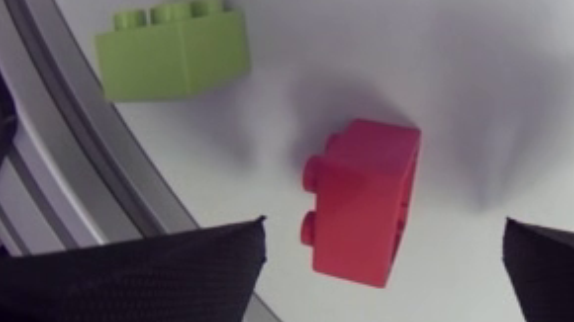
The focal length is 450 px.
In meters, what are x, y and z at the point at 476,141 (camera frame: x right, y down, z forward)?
(0.051, -0.005, 0.114)

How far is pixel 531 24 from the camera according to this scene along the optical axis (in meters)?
0.097

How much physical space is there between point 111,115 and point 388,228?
0.366 feet

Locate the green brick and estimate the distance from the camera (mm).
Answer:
(175, 50), 104 mm

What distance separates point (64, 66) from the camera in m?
0.150

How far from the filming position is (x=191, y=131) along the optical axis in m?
0.151

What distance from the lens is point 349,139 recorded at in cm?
11.2

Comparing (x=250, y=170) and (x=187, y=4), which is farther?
(x=250, y=170)

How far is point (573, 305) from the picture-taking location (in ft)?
0.224

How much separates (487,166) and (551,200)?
0.86 inches

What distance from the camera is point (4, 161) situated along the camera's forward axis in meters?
0.143

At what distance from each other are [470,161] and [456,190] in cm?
1.0

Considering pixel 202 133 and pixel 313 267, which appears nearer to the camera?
pixel 313 267

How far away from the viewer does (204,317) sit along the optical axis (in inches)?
3.44

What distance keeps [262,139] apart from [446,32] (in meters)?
0.065

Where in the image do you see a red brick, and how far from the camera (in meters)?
(359, 200), 0.100 meters

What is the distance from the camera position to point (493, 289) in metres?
0.130

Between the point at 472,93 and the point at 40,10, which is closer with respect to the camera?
the point at 472,93

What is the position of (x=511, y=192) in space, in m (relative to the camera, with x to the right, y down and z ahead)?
(0.063, 0.010, 0.116)
